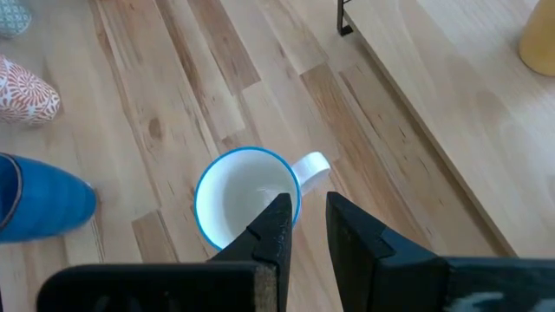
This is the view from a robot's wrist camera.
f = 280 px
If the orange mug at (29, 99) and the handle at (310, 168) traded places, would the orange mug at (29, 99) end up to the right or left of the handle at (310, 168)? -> Right.
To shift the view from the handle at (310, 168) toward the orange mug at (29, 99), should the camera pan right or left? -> Left.
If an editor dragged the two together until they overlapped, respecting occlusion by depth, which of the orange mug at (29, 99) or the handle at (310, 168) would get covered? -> The orange mug.
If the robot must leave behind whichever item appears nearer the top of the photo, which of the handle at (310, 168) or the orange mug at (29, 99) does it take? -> The handle.
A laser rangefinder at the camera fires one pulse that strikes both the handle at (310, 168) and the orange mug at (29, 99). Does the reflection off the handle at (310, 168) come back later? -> No.
